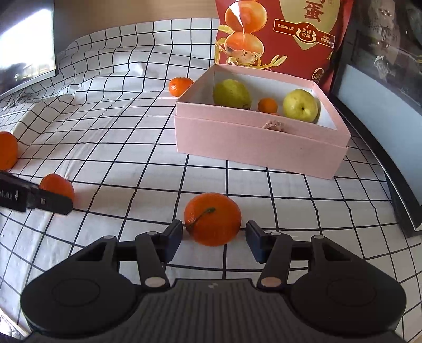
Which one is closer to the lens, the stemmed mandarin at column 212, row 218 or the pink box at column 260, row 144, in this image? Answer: The stemmed mandarin, I think.
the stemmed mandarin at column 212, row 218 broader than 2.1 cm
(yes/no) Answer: yes
